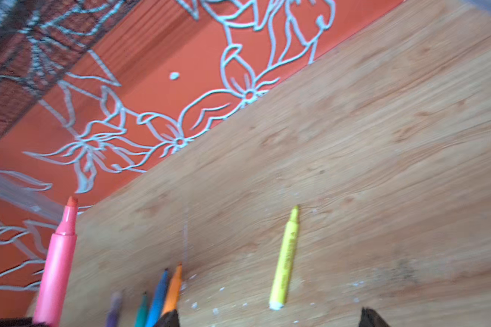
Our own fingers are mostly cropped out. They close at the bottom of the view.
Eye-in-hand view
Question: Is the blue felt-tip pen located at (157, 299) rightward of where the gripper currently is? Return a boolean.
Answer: false

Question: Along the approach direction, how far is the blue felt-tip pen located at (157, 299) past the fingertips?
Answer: 211 mm

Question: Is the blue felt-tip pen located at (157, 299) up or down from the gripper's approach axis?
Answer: down

